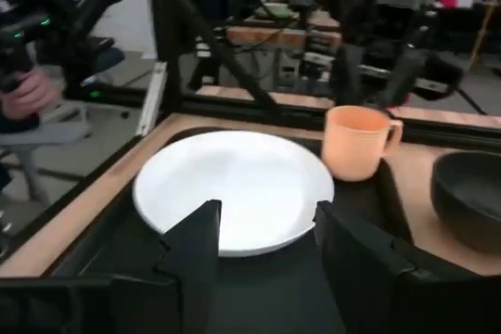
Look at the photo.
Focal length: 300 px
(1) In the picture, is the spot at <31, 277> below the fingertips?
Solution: Yes.
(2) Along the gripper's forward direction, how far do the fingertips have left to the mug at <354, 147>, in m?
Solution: For the fingertips to be even with the mug at <354, 147>, the arm must advance 0.290 meters.
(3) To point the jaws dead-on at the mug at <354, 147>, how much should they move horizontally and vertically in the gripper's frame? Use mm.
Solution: The sideways and vertical offset from the gripper's axis to the mug at <354, 147> is 136 millimeters to the right and 65 millimeters down.
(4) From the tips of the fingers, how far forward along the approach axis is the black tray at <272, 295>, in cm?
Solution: The forward distance from the fingertips along the gripper's pointing direction to the black tray at <272, 295> is 12.9 centimeters.
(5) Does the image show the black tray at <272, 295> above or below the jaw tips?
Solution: The black tray at <272, 295> appears below the jaw tips in the image.
